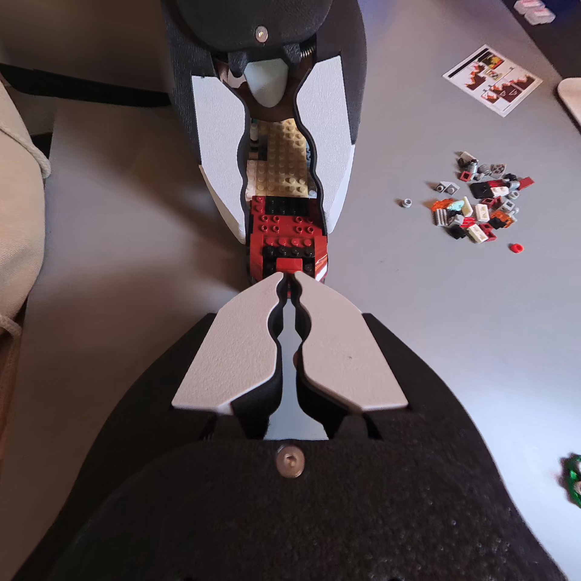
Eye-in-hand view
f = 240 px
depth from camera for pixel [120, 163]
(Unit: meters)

It's 0.210 meters away.

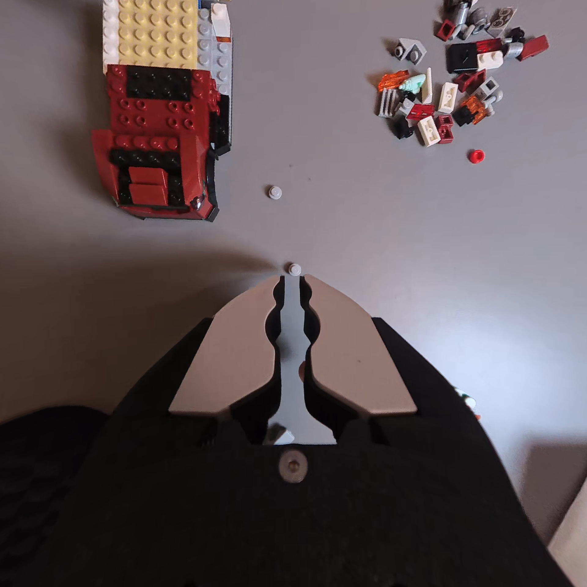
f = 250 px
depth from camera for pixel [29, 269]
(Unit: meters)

It's 0.152 meters away.

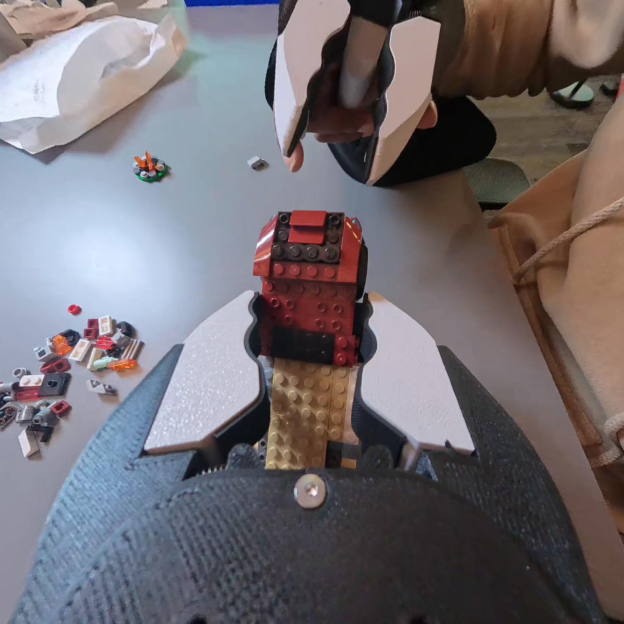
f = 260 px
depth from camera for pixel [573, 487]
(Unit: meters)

It's 0.171 meters away.

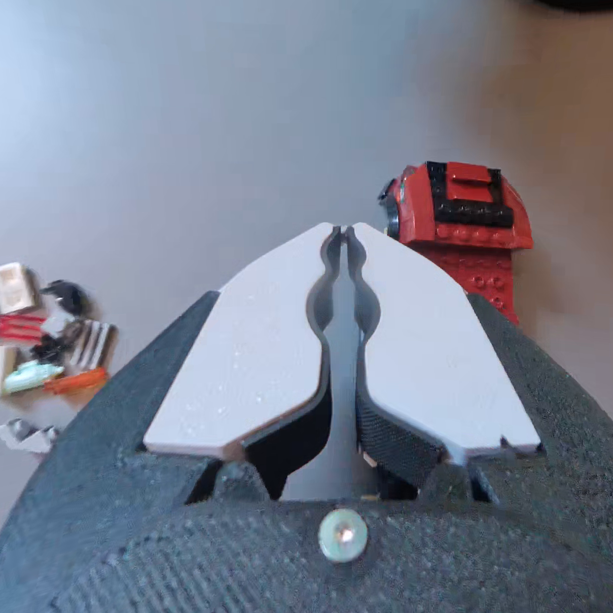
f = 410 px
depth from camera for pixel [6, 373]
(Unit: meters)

It's 0.150 meters away.

